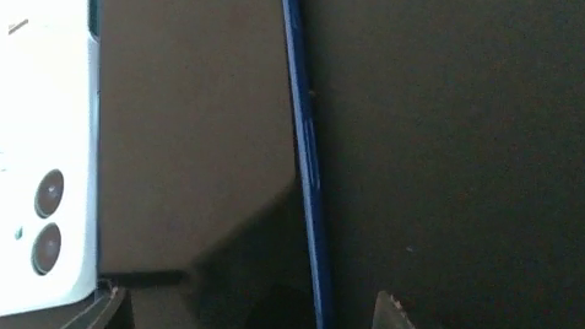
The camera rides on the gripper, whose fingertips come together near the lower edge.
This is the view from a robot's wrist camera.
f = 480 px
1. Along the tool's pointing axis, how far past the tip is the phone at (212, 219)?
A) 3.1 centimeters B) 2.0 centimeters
A
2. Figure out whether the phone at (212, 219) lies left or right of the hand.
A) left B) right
A
